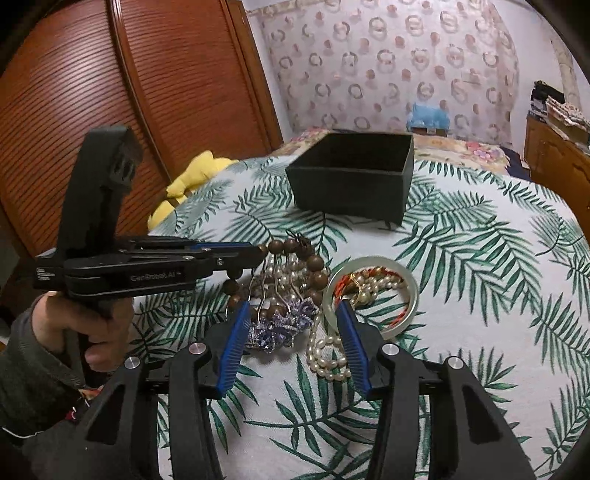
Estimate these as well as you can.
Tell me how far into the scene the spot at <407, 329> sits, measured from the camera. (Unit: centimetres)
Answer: About 13.9cm.
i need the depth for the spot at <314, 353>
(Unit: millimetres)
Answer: About 144mm.
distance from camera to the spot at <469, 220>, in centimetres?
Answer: About 19.0cm.
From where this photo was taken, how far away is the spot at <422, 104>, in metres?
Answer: About 1.423m.
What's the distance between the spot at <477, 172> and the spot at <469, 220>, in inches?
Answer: About 5.3in.
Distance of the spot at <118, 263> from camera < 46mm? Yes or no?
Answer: No.
